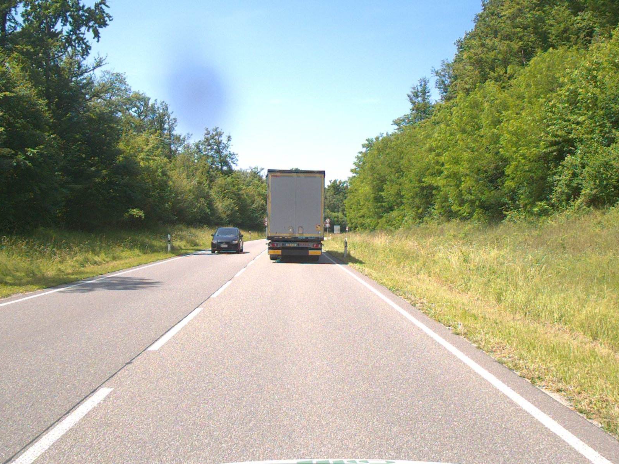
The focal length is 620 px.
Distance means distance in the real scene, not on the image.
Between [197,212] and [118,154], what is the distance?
3750 cm

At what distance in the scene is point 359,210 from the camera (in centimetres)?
7479

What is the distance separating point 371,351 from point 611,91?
1671cm

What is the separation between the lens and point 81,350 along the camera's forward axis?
7.75m

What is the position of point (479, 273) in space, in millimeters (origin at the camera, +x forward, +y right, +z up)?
(15696, 4273, -988)

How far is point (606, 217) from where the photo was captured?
18393mm

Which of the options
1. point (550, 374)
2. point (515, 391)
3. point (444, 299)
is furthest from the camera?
point (444, 299)

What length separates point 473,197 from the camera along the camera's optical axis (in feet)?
103

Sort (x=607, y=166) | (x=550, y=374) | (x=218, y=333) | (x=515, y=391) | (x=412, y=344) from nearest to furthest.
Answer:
(x=515, y=391) → (x=550, y=374) → (x=412, y=344) → (x=218, y=333) → (x=607, y=166)

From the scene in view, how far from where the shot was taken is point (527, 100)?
2714 centimetres

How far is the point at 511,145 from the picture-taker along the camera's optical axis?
2467cm

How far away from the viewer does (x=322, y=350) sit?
309 inches

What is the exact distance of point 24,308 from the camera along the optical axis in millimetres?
11582

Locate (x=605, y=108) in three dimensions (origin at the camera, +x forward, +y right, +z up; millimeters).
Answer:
(21037, 10016, 3975)

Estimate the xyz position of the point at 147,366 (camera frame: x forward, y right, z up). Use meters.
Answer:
(6.81, -1.76, -1.40)

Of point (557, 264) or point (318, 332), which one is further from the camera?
point (557, 264)

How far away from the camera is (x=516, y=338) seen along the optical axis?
28.6 feet

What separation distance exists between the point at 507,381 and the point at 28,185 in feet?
85.6

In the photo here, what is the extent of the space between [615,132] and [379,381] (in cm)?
1577

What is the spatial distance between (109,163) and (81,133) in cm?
262

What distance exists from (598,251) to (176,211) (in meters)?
53.1

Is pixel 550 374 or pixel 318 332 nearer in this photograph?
pixel 550 374

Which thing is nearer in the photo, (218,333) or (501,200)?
(218,333)
